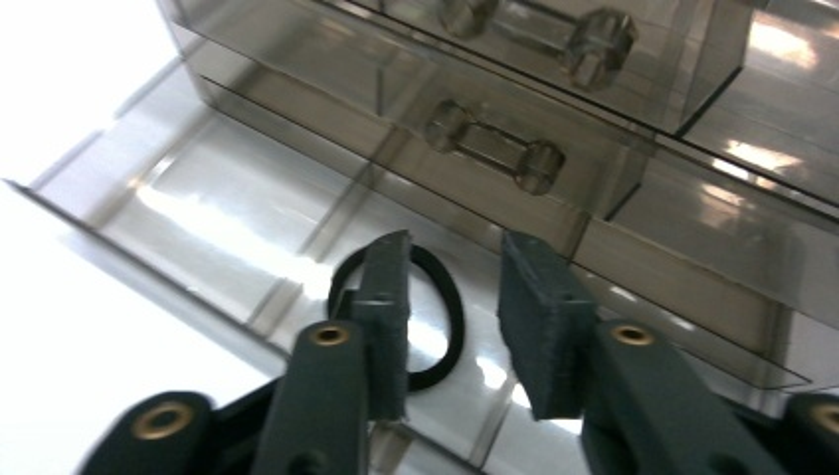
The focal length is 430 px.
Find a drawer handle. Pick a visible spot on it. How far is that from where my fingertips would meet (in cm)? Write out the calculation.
Where the fingertips would meet: pixel (452, 262), depth ≈ 11.2 cm
Drawer handle: pixel (529, 161), depth ≈ 10.5 cm
Ahead = object depth − fingertip depth = 10.5 − 11.2 = -0.7 cm
Right of the fingertips ≈ 1.8 cm
Down from the fingertips ≈ -2.5 cm
Total distance = √(ahead² + right² + down²) = √((-0.7)² + 1.8² + (-2.5)²) = 3.2 cm
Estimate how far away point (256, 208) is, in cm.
15.5
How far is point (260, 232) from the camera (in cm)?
15.1
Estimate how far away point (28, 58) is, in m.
0.181
